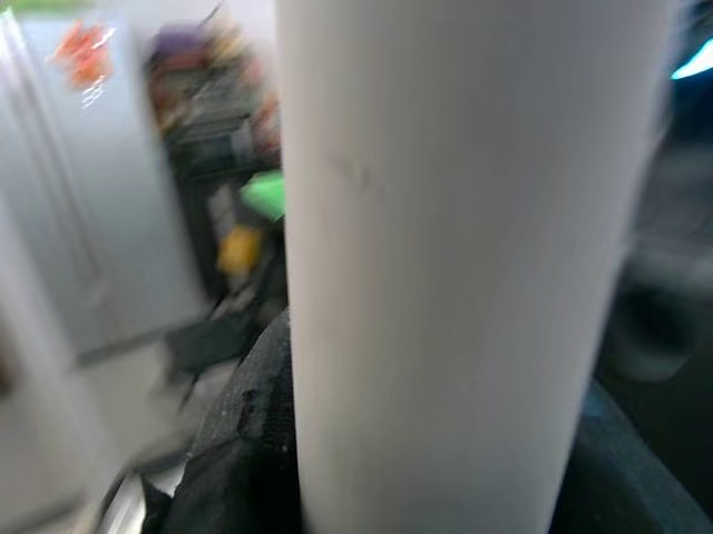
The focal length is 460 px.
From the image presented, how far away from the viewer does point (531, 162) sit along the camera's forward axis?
1.95 inches

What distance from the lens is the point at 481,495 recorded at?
0.185ft

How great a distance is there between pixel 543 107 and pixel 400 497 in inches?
1.91

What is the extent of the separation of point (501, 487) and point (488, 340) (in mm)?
19

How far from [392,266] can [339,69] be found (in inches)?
0.91

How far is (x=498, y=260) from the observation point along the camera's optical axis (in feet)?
0.18

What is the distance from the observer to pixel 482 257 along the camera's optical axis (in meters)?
0.05

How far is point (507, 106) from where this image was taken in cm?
4.7

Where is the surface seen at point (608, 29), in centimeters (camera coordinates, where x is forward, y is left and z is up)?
(4.6, -2.5, 2.5)

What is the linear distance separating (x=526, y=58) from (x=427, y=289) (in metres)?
0.03

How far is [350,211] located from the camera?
54mm

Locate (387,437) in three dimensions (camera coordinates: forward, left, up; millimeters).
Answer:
(56, -3, -21)

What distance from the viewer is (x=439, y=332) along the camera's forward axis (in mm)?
56

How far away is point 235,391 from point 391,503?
2.7 centimetres

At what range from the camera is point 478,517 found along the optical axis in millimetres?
57

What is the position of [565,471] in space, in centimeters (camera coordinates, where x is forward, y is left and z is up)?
(6.1, -2.8, -2.7)

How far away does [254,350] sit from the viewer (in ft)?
0.25
